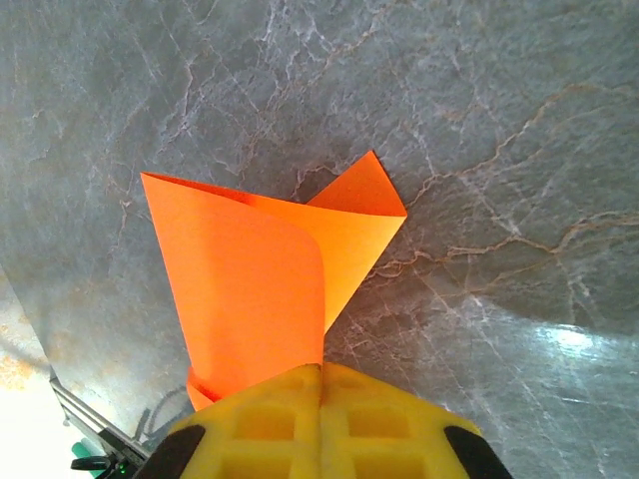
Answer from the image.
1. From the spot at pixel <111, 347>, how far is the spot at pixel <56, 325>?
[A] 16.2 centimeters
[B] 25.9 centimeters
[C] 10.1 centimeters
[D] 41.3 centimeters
A
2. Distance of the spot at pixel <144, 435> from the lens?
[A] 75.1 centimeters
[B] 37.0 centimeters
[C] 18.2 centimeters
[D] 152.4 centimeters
B
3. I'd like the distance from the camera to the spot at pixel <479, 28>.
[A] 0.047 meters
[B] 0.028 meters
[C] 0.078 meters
C
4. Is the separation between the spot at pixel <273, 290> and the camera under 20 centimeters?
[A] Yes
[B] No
A
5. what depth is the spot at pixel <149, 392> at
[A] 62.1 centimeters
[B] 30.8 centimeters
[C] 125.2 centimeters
B
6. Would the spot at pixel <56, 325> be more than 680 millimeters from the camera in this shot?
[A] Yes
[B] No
B
